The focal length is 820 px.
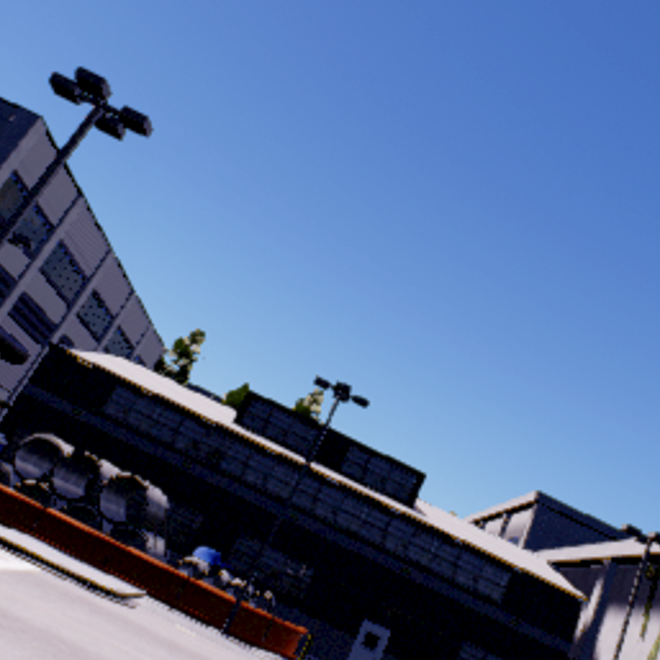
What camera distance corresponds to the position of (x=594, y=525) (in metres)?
62.5

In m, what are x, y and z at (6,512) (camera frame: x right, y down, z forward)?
(-11.78, 6.50, 33.74)

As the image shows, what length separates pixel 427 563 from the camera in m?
42.4

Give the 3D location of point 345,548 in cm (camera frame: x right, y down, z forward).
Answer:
(110, 1044, 4231)

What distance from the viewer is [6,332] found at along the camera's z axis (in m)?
42.5

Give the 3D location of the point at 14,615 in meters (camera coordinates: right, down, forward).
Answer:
(-6.12, 5.51, 18.22)

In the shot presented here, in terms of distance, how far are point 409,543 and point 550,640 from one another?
8341 millimetres

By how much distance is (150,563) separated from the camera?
109 ft

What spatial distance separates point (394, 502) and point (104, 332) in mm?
25552

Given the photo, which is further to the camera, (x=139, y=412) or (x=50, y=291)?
(x=50, y=291)

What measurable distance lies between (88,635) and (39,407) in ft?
84.1

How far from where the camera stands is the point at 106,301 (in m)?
57.0

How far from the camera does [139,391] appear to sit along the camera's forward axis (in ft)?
145

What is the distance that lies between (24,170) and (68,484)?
14.1 metres

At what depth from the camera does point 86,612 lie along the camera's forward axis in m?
23.2

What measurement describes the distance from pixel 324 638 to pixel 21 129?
28.0 metres

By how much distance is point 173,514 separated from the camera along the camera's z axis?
140 ft

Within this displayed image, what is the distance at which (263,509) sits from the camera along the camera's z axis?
42.7 m

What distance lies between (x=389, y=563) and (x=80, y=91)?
29.7 metres
